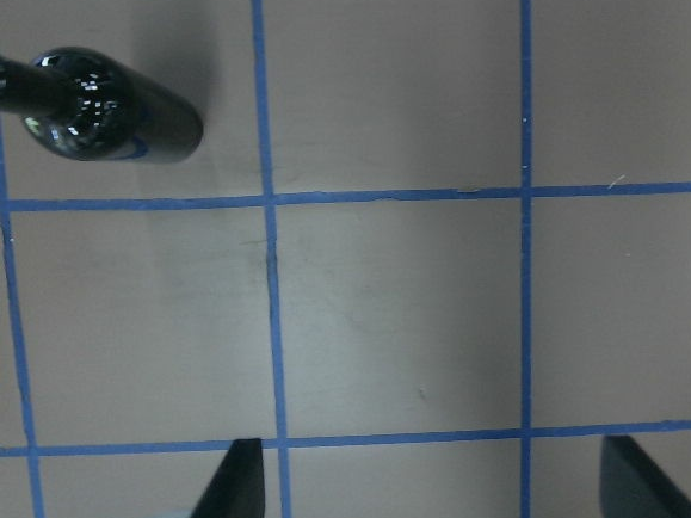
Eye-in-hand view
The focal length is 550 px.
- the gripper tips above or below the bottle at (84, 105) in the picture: below
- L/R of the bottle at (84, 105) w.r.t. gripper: left
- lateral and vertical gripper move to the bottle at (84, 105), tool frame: 19.2 cm left / 12.6 cm up
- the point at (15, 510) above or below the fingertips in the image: below
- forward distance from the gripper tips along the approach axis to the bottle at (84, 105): 18.1 cm
